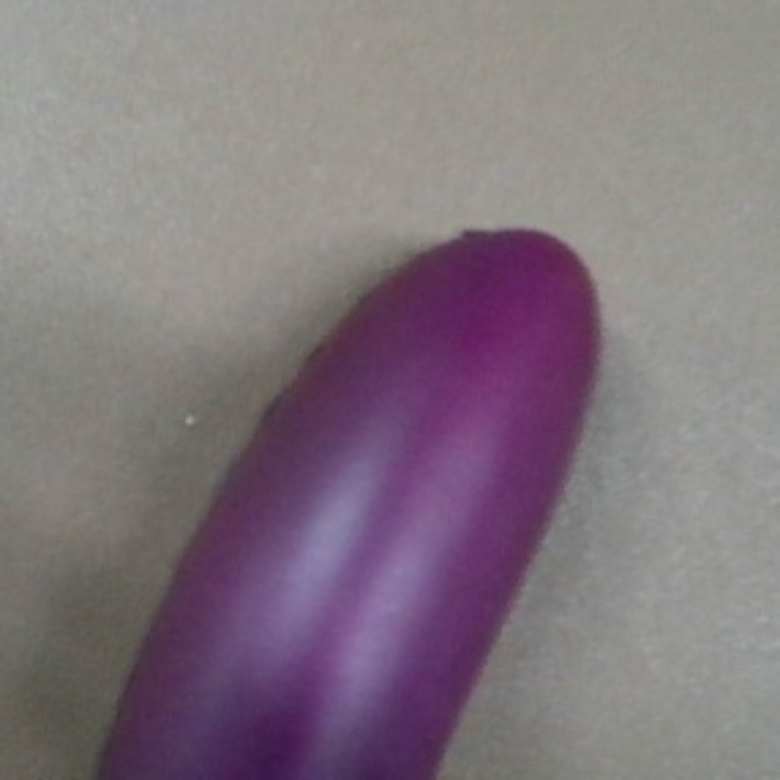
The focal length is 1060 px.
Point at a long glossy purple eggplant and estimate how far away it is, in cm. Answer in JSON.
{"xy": [345, 582], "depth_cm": 11.2}
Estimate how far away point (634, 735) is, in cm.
15.1
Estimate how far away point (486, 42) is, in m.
0.149
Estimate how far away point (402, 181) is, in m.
0.149
